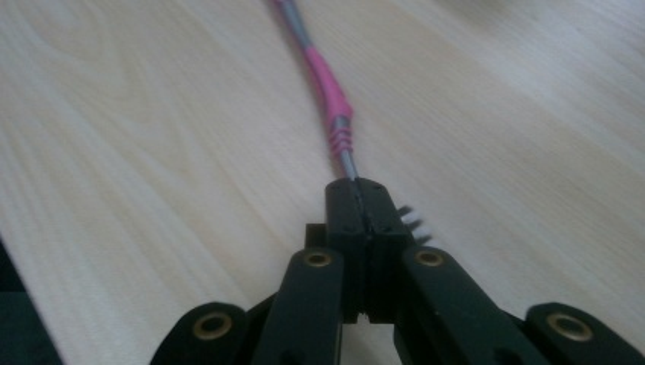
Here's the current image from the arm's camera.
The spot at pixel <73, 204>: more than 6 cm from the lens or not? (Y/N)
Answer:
Y
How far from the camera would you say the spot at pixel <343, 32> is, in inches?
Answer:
around 6.1 in
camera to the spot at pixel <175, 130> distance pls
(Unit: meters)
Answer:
around 0.135 m
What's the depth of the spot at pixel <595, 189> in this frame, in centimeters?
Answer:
around 12.4 cm
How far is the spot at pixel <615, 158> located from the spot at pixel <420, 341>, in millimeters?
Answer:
around 124 mm
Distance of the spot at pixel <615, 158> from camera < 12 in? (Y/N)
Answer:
Y
